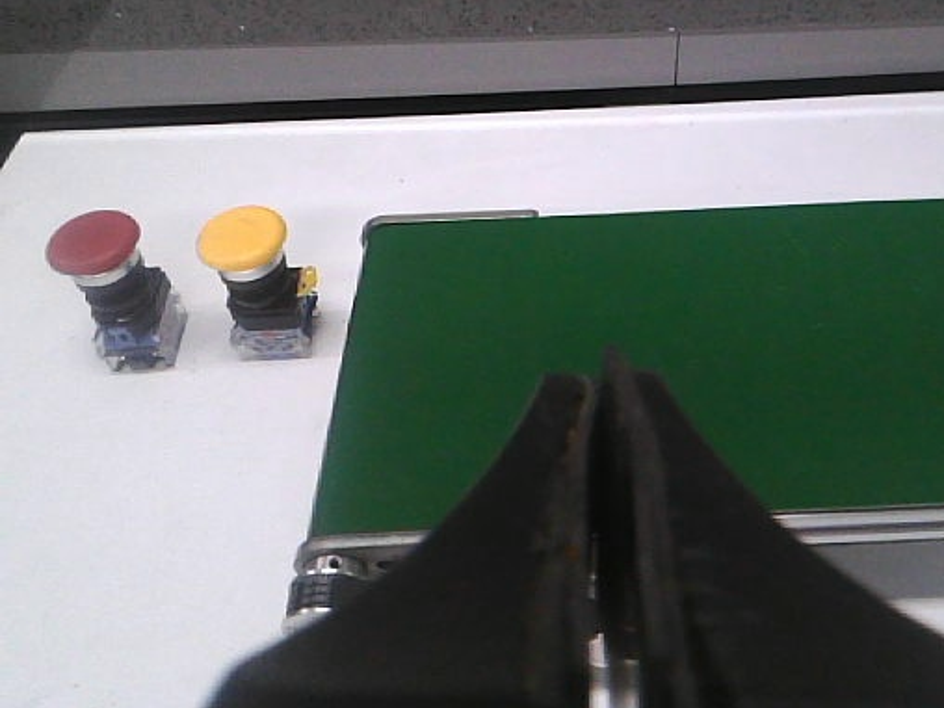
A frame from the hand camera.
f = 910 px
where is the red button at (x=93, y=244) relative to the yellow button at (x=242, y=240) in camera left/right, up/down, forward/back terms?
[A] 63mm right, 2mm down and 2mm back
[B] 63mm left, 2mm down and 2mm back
B
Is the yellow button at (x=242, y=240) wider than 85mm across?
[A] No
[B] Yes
A
